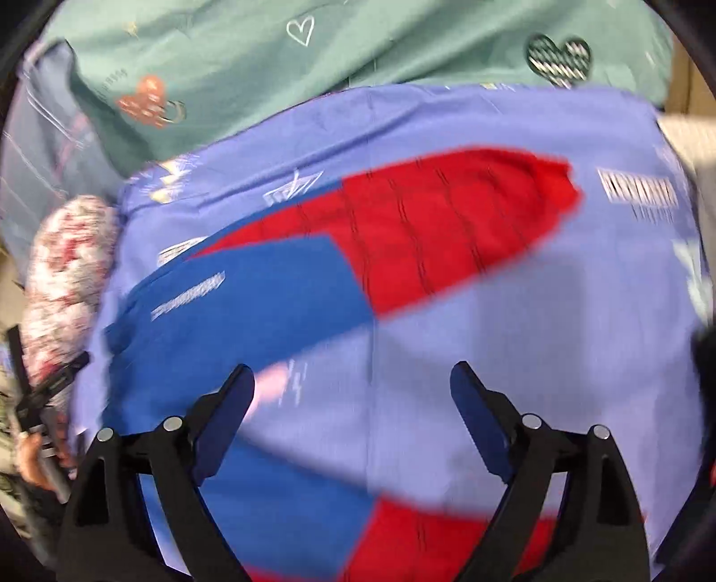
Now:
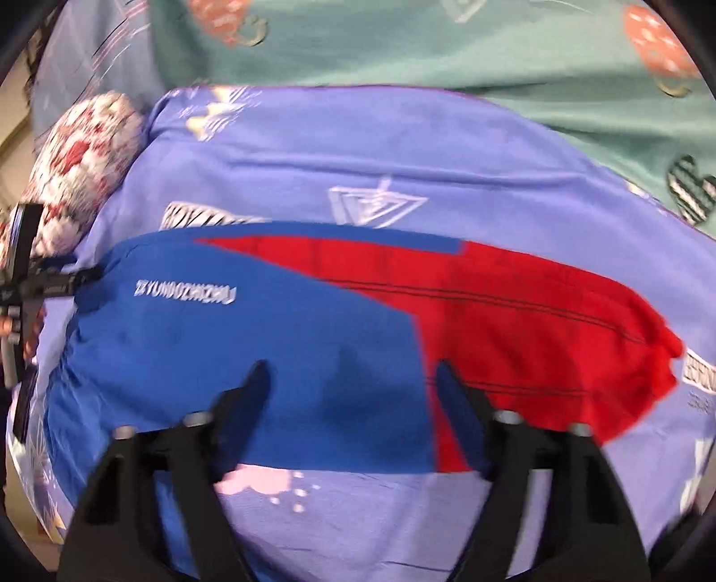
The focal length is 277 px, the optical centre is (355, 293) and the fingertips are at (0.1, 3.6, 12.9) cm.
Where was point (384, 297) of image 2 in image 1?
[308, 231]
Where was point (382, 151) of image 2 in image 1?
[291, 154]
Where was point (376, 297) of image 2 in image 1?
[304, 233]
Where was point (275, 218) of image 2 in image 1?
[233, 222]
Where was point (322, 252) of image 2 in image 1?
[265, 225]
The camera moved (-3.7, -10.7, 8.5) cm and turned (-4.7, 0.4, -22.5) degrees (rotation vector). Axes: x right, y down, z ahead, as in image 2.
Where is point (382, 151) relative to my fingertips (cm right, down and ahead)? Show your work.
In image 1: (291, 154)
Lens distortion: too large to triangulate
Depth: about 26.3 cm
Right of the camera: about 2.8 cm
Down from the camera: about -15.0 cm
From the fingertips = (right, down, depth) - fingertips = (2.8, -15.0, 26.3) - (0.1, 3.6, 12.9) = (2.7, -18.6, 13.4) cm
Would the fingertips close on that exact spot? no
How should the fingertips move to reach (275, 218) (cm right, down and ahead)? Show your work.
In image 1: (233, 222)
Lens distortion: too large to triangulate
Depth: about 24.3 cm
Right of the camera: about -7.4 cm
Down from the camera: about -7.0 cm
From the fingertips = (right, down, depth) - fingertips = (-7.4, -7.0, 24.3) - (0.1, 3.6, 12.9) = (-7.5, -10.6, 11.4) cm
Would the fingertips close on that exact spot? no
